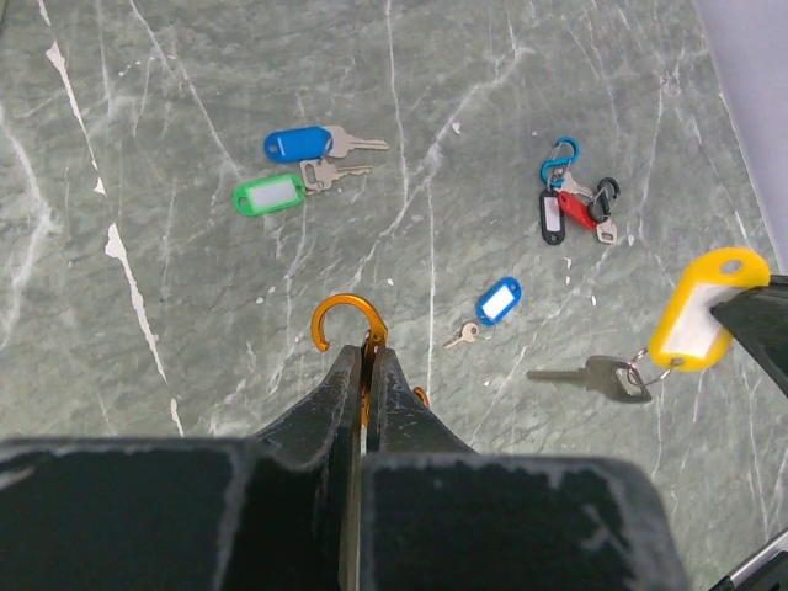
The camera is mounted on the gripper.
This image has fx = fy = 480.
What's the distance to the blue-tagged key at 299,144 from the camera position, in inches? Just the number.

13.2

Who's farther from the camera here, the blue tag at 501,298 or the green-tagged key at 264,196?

blue tag

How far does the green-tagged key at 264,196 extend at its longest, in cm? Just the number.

4.8

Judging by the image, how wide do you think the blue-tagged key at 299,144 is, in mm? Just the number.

22

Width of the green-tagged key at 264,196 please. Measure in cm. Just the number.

2.3

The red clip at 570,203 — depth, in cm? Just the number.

41.1

